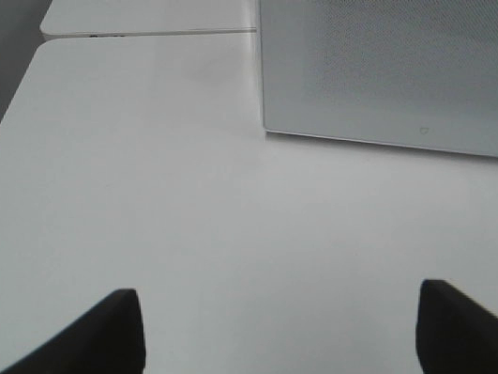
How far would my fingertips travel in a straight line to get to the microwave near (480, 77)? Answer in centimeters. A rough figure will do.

roughly 38 cm

